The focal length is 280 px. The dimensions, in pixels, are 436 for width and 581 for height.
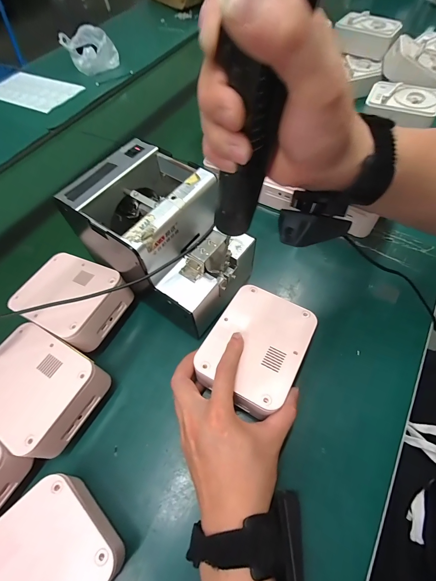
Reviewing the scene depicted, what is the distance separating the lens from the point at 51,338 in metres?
0.31

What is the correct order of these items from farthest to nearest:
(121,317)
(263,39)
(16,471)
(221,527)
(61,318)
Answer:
(121,317) → (61,318) → (16,471) → (221,527) → (263,39)

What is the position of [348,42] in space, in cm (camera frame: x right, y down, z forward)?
(28.1, -53.2, 60.0)

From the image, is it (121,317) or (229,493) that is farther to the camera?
(121,317)

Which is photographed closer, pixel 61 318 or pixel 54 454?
pixel 54 454

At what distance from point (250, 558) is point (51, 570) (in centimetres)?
15.8

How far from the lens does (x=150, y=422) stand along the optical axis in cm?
31.6

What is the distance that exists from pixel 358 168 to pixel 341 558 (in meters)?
0.33

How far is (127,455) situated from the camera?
29.9 cm

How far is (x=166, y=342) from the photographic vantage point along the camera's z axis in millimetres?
364

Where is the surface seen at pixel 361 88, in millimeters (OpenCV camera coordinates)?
(314, -440, 609)

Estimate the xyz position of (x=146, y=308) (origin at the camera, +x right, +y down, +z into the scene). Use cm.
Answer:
(-9.8, 2.5, 38.2)

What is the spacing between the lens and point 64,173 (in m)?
0.60

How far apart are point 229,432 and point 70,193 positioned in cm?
27.7

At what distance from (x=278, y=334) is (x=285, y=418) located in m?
0.09

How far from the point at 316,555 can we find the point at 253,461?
0.381ft

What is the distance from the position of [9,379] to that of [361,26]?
89.7cm

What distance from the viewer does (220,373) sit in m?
0.26

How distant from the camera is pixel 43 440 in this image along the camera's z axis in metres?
0.26

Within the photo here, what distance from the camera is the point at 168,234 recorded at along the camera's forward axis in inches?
10.98

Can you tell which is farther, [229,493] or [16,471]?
[16,471]

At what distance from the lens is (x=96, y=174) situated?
0.30 m

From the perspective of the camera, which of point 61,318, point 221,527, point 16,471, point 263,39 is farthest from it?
point 61,318
